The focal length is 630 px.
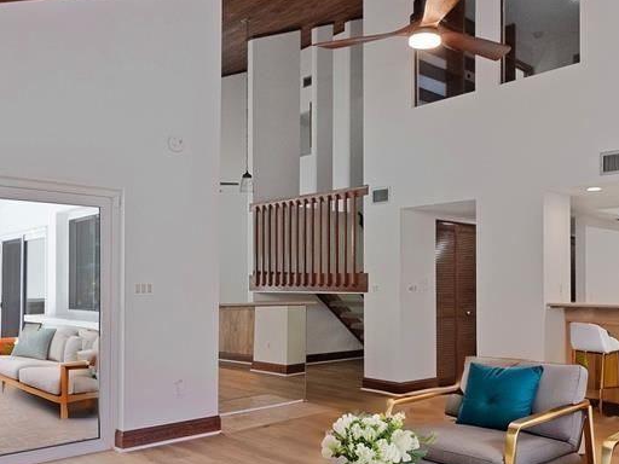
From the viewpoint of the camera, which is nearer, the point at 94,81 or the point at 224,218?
the point at 94,81

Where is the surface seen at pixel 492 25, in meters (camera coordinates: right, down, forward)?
(1.98, -2.21, 6.75)

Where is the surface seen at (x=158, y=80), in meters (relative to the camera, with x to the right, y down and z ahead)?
(-1.24, -1.26, 5.51)

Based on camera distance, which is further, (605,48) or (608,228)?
(608,228)

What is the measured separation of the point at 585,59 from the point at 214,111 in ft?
11.4

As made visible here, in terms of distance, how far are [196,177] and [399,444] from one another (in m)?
3.97

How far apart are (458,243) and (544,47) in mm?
2729

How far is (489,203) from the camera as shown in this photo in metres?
6.60

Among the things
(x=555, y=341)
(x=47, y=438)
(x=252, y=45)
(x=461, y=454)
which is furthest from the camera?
(x=252, y=45)

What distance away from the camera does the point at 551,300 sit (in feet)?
20.2

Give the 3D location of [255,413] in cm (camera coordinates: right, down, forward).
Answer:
(-53, 184, 632)

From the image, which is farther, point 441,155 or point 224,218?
point 224,218

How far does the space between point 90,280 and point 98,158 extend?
964mm

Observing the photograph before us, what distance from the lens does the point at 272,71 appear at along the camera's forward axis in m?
10.1

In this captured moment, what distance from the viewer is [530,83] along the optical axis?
6.28m

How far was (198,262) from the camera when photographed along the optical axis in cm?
562

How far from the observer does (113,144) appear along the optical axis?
522 cm

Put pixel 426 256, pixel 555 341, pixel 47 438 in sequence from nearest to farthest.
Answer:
1. pixel 47 438
2. pixel 555 341
3. pixel 426 256

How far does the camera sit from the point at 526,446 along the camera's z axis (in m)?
3.19

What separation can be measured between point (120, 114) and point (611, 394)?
5.21m

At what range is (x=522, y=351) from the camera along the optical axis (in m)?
6.22

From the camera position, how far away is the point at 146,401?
17.1ft

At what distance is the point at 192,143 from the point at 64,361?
6.87 feet
